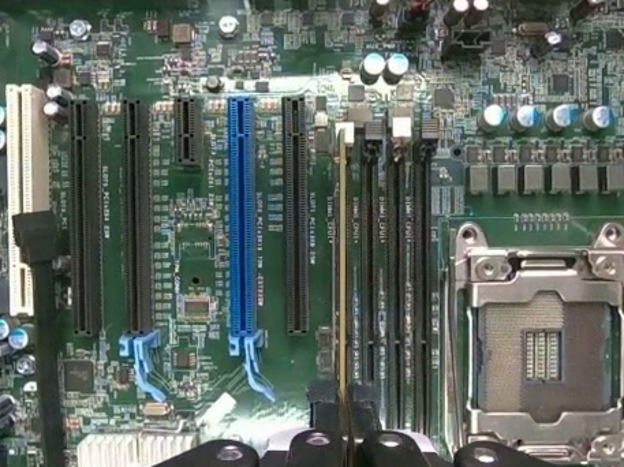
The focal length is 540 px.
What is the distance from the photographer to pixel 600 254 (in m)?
0.206

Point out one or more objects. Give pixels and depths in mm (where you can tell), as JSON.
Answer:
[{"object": "ram", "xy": [342, 276]}, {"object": "empty processor socket", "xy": [540, 351], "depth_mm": 208}, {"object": "motherboard", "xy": [197, 250], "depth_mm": 210}]

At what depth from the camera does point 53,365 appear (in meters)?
0.202

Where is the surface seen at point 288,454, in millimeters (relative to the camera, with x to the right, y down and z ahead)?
(-5, 43, 105)

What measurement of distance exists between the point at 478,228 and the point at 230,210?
96 millimetres

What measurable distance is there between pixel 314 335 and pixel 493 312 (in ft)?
0.228

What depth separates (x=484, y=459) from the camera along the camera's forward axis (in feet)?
0.329

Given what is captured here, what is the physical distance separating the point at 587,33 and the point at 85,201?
0.674ft

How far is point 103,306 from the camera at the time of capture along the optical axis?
210 millimetres

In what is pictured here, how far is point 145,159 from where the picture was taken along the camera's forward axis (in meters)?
0.207

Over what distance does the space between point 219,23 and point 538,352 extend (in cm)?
17.8

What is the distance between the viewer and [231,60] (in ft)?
0.682

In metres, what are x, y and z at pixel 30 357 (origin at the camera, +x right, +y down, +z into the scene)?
(-0.111, 0.049, 0.210)

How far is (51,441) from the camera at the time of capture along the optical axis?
20.6 centimetres

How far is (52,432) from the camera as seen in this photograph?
0.206 m
